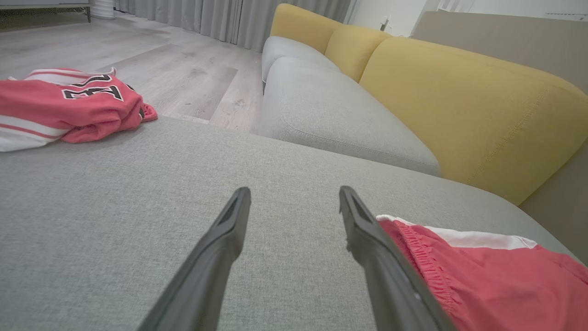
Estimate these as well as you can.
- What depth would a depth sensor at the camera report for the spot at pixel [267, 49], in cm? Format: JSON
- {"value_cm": 203.4}
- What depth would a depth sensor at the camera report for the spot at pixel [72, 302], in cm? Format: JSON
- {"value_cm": 14.1}
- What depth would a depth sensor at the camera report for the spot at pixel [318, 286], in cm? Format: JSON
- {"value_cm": 19.9}
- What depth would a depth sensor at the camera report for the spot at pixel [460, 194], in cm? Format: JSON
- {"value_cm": 45.9}
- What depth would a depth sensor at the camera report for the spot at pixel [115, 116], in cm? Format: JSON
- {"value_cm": 26.8}
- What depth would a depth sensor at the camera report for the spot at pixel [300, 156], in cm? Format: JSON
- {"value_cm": 39.1}
